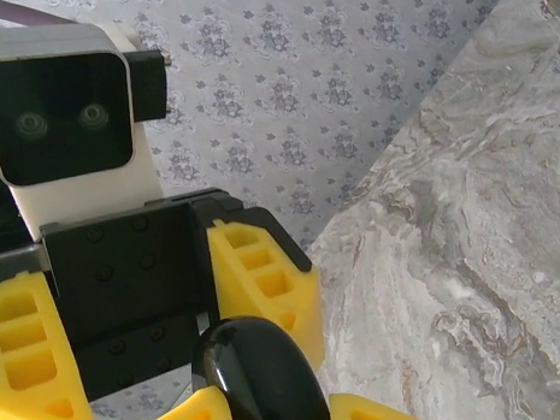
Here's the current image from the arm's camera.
Query: Measure point <307, 129> to point <530, 255>, straight line. Report lengths in cm.
Result: 40.7cm
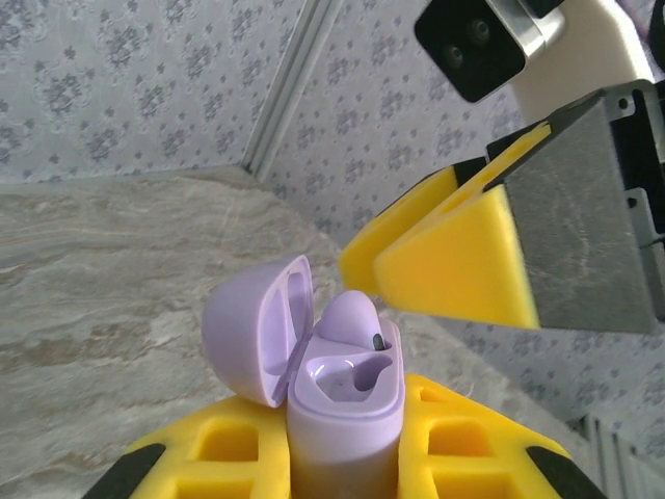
Query: Measure point <205, 255> to point <494, 263>, straight line. Report lengths in cm.
Result: 45.7cm
